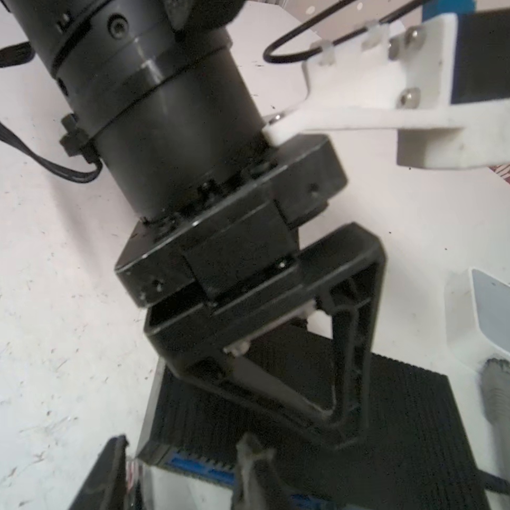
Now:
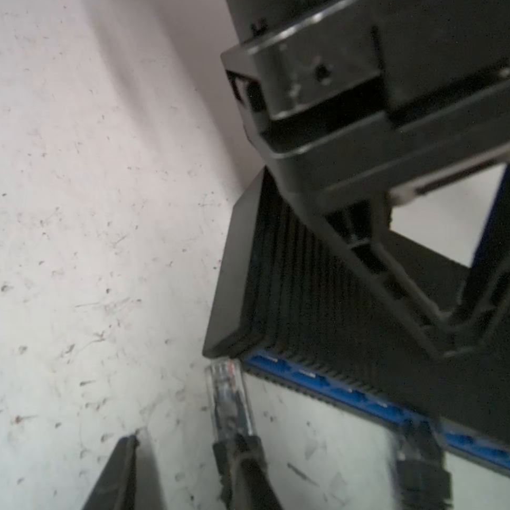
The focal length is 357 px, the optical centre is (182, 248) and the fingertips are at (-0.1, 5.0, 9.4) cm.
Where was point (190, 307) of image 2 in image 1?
[122, 418]
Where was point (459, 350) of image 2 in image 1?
[347, 442]
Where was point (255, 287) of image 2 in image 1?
[165, 401]
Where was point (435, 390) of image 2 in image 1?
[334, 479]
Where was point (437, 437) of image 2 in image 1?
out of view
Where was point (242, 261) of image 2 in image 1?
[158, 378]
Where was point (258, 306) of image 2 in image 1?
[167, 417]
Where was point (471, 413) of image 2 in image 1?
[369, 496]
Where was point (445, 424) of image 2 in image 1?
[350, 507]
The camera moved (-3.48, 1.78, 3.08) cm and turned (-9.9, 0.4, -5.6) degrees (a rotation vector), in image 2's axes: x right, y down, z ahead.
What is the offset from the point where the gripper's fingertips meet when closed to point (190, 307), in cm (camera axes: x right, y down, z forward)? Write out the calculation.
In image 1: (122, 418)
Lens distortion: small
With the camera's turn undone = (122, 418) rotated by (9.9, -0.4, 5.6) degrees = (111, 341)
Shift in x = 111 - 190 = -79 px
Pixels from centre = 111 - 182 = -71 px
Depth = (focal length · move right - pixels from centre · move ahead) / shift = (357 · (-3.48) - (-71) · 3.08) / (-79) = (-1242.36 - (-218.68)) / (-79) = -1023.68 / (-79) = 13.0 cm
Right of the camera = (x - centre x) · depth / focal length = (190 - 182) · 13.0 / 357 = 0.3 cm
Down from the camera = (y - centre y) · depth / focal length = (307 - 248) · 13.0 / 357 = 2.1 cm
From the fingertips = (right, down, depth) - fingertips = (0.3, 2.1, 13.0) - (-0.1, 5.0, 9.4) = (0.4, -2.9, 3.6) cm
Would closing now pinch that exact spot? no
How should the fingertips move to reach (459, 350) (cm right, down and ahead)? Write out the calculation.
In image 1: (347, 442)
Lens distortion: small
With the camera's turn undone = (347, 442) rotated by (9.9, -0.4, 5.6) degrees = (316, 381)
Shift in x = 316 - 459 = -143 px
Pixels from centre = 316 - 182 = 134 px
Depth = (focal length · move right - pixels from centre · move ahead) / shift = (357 · (-3.48) - 134 · 3.08) / (-143) = (-1242.36 - 412.72) / (-143) = -1655.08 / (-143) = 11.6 cm
Right of the camera ≈ 9.0 cm
Down from the camera ≈ 3.1 cm
From the fingertips = (right, down, depth) - fingertips = (9.0, 3.1, 11.6) - (-0.1, 5.0, 9.4) = (9.1, -1.9, 2.2) cm
Would closing now pinch that exact spot? no
